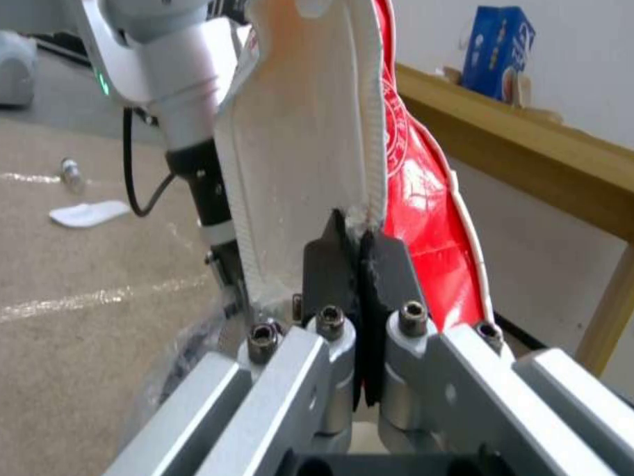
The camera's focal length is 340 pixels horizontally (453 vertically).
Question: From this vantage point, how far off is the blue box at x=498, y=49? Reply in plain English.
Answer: The blue box at x=498, y=49 sits about 119.2 cm away.

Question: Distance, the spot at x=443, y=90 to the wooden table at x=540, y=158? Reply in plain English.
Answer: Best guess: 38.7 cm.

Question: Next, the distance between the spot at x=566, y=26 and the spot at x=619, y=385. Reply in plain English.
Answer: approx 127.5 cm

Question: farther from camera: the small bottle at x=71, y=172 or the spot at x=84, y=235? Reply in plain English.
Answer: The small bottle at x=71, y=172, it's more distant.

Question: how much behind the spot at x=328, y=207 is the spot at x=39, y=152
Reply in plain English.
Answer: Around 108.1 cm, I think.

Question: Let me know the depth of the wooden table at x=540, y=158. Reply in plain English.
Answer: Roughly 119.7 cm.

